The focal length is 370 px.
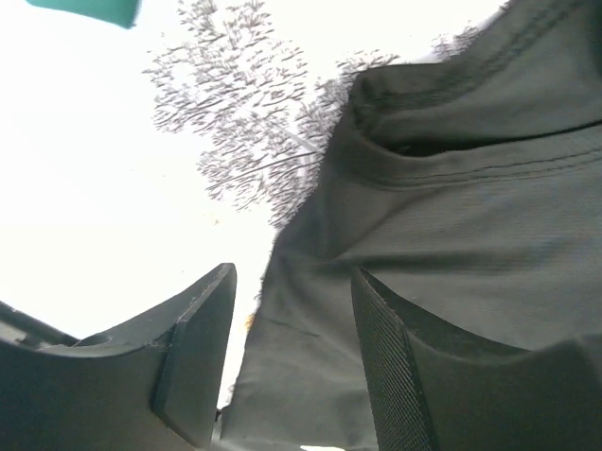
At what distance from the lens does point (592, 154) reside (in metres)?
0.119

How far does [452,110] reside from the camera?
0.378 ft

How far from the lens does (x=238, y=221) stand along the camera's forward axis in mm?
156

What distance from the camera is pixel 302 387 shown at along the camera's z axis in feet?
0.733

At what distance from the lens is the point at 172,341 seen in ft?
0.246

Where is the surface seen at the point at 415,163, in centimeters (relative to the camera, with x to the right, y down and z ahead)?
(3.9, -2.1, 12.6)

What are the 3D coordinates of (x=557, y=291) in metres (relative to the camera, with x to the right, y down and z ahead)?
(0.106, 0.027, 0.153)

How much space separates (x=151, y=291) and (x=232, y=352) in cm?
5.9

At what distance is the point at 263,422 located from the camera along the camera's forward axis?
0.789 ft

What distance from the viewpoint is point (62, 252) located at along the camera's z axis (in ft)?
0.598

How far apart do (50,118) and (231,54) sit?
7.6cm

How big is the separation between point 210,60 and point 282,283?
10.1 centimetres

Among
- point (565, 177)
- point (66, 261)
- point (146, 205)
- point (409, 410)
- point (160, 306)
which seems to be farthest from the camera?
point (66, 261)

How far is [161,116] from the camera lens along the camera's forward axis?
0.130 m

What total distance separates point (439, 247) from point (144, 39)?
5.00 inches

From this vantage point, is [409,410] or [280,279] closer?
[409,410]

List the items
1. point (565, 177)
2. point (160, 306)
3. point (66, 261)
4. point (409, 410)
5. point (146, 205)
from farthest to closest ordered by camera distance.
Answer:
point (66, 261), point (146, 205), point (565, 177), point (160, 306), point (409, 410)

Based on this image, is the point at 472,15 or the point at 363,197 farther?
the point at 363,197

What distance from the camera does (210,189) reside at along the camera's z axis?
0.147 metres

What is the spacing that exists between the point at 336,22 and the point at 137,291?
0.161 m

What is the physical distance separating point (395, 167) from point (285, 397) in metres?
0.168

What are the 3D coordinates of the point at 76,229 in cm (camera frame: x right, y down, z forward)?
(-10.6, 0.2, 17.1)

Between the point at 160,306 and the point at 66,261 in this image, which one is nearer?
the point at 160,306
